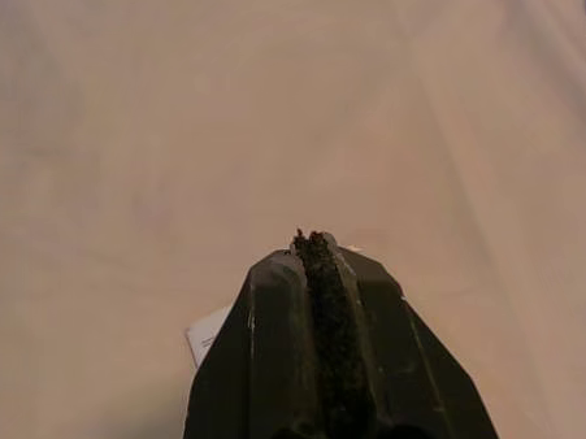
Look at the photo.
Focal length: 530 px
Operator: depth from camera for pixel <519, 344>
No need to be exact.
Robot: 35 centimeters
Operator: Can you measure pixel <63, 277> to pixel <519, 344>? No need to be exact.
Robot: 34 centimeters
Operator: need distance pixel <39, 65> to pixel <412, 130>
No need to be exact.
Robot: 39 centimeters
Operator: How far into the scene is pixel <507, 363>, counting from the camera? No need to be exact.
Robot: 34 centimeters
